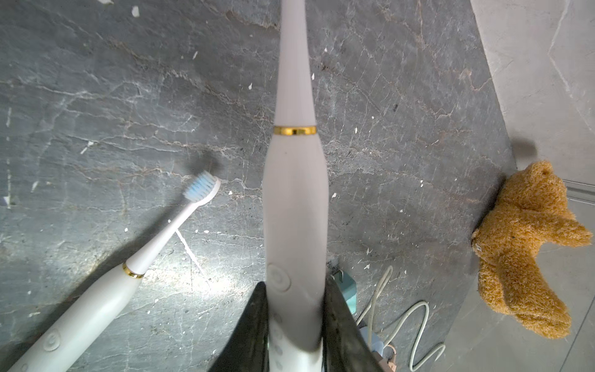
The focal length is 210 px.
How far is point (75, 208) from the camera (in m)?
0.12
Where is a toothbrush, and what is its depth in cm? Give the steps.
Position in the image: (59, 347)
Edges: (109, 271), (133, 294)
Apparent size = sqrt((133 - 109)**2 + (294 - 271)**2) = 33 px
Actual size ~ 2.0 cm
Depth = focal length * actual size / apparent size = 210 * 2.0 / 33 = 12.7 cm
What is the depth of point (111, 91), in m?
0.12
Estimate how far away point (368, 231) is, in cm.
27.4
